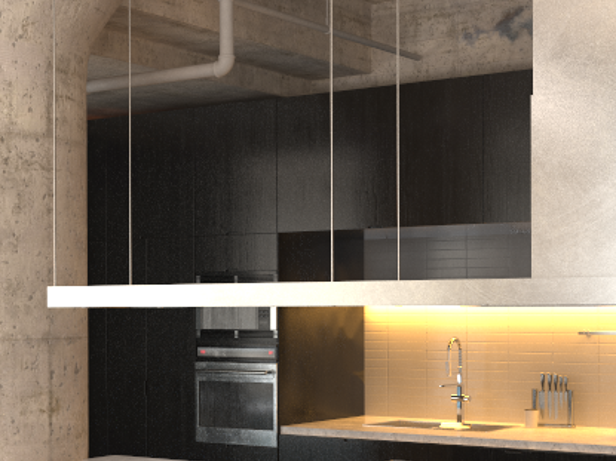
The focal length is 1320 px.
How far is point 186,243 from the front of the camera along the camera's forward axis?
8.73 meters

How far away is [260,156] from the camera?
27.6 ft

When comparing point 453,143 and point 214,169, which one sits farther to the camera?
point 214,169

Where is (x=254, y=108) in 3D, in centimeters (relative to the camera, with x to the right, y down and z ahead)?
(-34, -77, 845)

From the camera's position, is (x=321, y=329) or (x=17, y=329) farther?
(x=321, y=329)

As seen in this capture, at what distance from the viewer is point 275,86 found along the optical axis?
9.11m

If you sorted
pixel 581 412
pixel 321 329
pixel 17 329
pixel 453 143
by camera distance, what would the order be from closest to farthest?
pixel 17 329 → pixel 453 143 → pixel 581 412 → pixel 321 329

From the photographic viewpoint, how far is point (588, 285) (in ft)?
14.4

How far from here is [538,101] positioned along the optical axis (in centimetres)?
461

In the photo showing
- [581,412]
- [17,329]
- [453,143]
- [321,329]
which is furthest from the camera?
[321,329]

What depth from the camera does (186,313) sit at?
870 cm

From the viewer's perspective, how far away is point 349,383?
8912mm

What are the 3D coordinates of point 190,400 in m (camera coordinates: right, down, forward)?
(-0.77, 1.13, 8.64)

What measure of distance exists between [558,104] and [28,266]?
2.74 metres

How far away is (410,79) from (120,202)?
7.04 feet

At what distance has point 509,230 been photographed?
320 inches

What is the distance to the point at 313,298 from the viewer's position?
503 cm

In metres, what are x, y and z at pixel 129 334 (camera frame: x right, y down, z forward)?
(-1.21, 0.71, 8.98)

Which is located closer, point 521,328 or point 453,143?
point 453,143

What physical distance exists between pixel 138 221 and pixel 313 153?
1492mm

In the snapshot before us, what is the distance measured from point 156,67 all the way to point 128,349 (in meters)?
2.02

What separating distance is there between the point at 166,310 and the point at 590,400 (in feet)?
9.30

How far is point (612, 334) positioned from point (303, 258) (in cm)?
201
